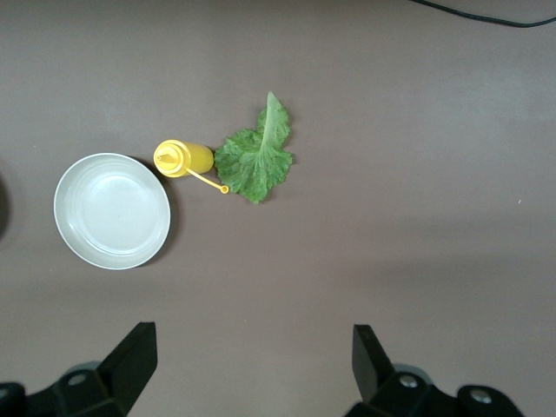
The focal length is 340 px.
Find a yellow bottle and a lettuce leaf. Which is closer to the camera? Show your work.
Yellow bottle: pixel (178, 158), depth ≈ 41.7 cm
Lettuce leaf: pixel (252, 162), depth ≈ 54.6 cm
Depths: 41.7 < 54.6
Answer: yellow bottle
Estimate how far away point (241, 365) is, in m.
0.622
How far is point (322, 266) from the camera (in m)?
0.587
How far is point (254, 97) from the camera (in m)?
0.548
